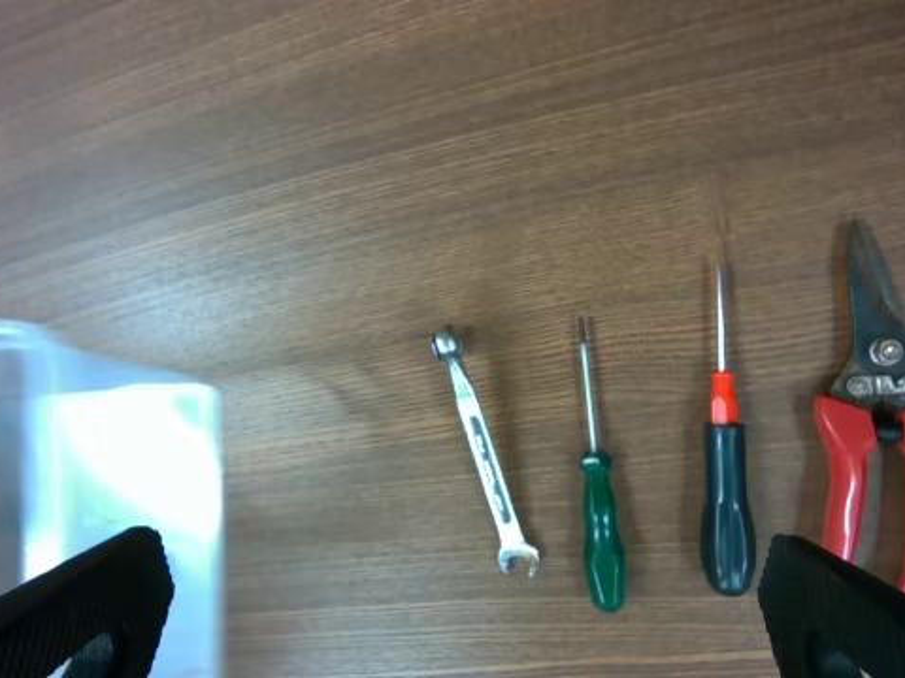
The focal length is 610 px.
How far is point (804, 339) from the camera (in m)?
0.276
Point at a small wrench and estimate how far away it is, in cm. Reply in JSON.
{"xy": [517, 548], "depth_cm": 29.8}
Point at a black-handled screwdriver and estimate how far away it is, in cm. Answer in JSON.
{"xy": [726, 533], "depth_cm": 26.5}
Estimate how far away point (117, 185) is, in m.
0.365
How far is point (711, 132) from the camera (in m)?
0.288
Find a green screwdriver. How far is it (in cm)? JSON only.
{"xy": [606, 548], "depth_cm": 27.9}
